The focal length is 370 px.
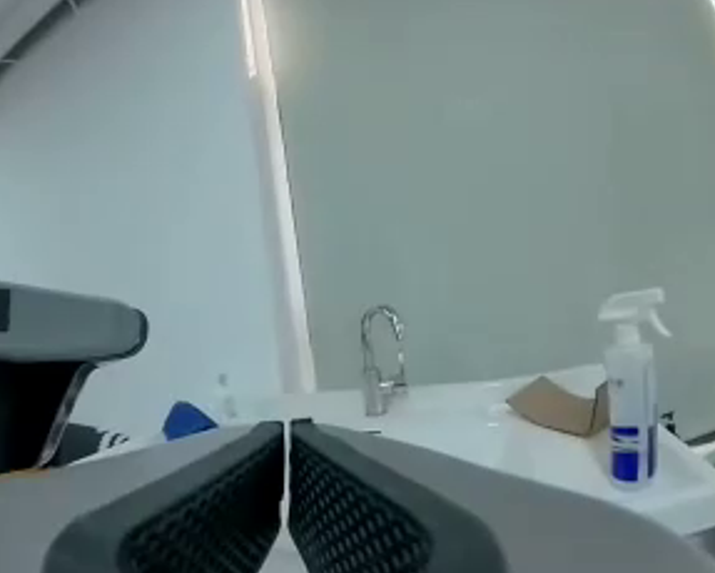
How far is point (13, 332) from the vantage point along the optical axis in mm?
121

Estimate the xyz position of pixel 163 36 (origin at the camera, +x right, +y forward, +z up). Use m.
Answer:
(-0.735, 1.120, 0.975)

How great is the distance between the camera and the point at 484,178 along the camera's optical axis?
1.041 m

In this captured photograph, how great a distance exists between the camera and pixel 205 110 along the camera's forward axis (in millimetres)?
1070

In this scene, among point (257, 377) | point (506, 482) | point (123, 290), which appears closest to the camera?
point (506, 482)

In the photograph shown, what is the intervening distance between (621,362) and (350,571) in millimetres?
483

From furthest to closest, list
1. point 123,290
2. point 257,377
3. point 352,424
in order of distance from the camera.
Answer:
point 123,290 > point 257,377 > point 352,424

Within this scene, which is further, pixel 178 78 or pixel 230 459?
pixel 178 78

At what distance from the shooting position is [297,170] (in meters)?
1.172

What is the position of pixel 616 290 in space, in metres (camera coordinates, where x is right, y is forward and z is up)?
(0.725, 0.976, -0.026)

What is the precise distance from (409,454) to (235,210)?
105.2 centimetres

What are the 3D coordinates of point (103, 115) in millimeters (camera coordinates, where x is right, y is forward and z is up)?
(-1032, 1199, 691)

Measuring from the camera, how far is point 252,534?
9.1 centimetres

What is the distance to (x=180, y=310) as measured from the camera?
1.098 meters

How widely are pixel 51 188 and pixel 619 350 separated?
6.456ft

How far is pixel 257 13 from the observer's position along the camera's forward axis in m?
1.166

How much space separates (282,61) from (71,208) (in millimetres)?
1072

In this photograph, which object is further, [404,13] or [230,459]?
[404,13]

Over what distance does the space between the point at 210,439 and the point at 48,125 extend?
2.045 m

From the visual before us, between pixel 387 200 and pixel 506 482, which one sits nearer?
pixel 506 482

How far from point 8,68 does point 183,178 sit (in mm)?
1894

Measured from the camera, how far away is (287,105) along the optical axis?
117.5 centimetres

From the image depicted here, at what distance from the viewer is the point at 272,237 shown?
1076 mm
